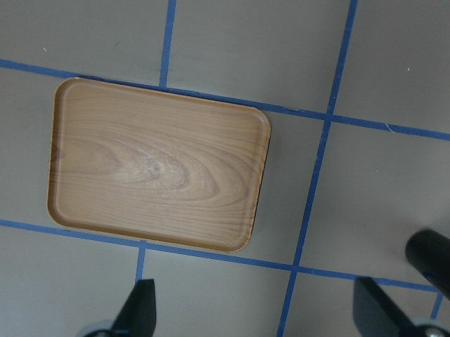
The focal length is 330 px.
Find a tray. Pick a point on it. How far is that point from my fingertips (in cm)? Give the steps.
Where the fingertips would meet: pixel (252, 286), depth ≈ 16.0 cm
Tray: pixel (153, 165), depth ≈ 48.5 cm
Ahead = object depth - fingertip depth = 48.5 - 16.0 = 32.5 cm
Right of the fingertips ≈ -12.3 cm
Down from the fingertips ≈ -6.2 cm
Straight-line distance = sqrt(ahead^2 + right^2 + down^2) = sqrt(32.5^2 + (-12.3)^2 + (-6.2)^2) = 35.3 cm
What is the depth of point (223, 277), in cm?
52.0
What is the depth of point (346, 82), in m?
0.46
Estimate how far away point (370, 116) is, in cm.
47.2
